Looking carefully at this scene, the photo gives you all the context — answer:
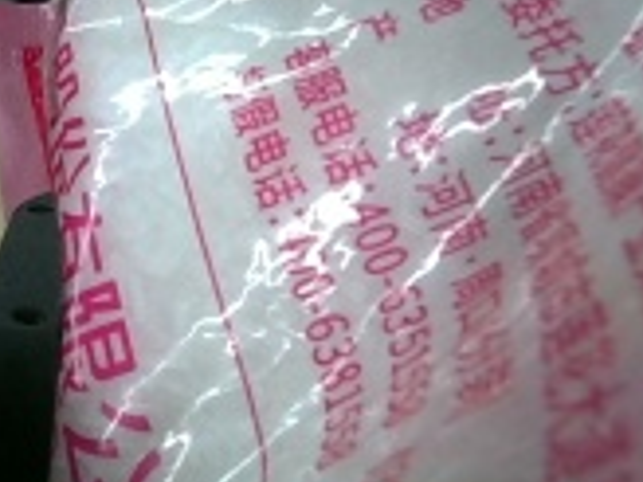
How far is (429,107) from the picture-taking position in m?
0.082

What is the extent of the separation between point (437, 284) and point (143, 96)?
0.035 meters

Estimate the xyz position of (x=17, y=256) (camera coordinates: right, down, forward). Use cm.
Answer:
(-3.6, 0.2, 9.6)

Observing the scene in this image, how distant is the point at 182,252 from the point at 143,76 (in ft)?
0.065

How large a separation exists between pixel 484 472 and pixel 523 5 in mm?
43

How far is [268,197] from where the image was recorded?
81 mm

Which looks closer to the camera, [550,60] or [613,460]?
[613,460]

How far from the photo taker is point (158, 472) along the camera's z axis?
73 millimetres

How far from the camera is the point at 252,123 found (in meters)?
0.084

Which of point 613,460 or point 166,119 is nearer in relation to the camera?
point 613,460

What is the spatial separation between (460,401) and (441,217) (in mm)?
17

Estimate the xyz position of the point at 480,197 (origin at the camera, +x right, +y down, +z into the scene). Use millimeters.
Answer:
(13, -4, 77)

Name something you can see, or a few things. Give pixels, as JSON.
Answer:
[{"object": "bag", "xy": [554, 276]}]

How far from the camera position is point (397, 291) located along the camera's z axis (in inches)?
2.99

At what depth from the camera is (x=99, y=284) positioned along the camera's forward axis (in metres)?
0.080

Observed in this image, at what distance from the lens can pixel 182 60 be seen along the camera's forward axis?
86 millimetres

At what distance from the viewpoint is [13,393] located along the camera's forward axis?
0.080 metres
